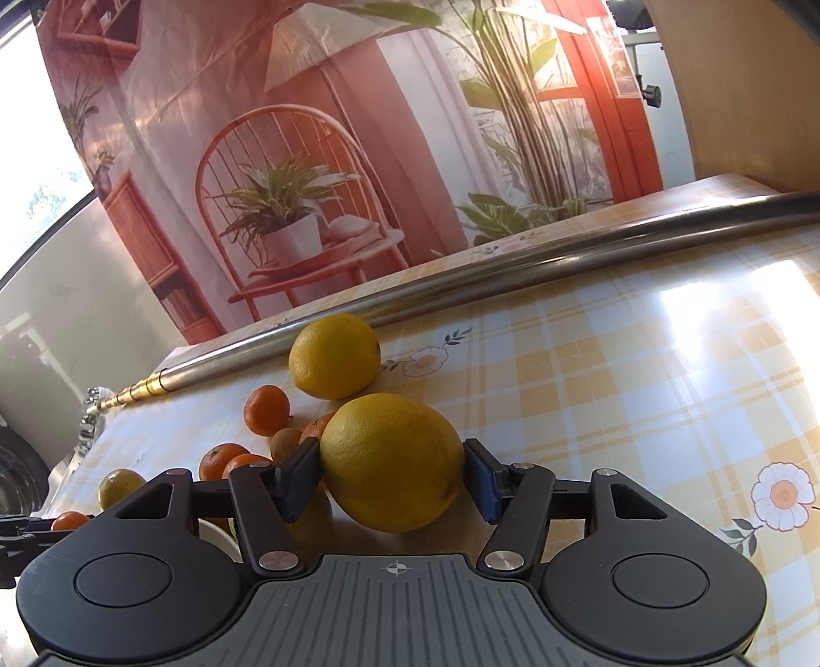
- the big lemon near column 391, row 457 grip opening (centimetres): 4.9
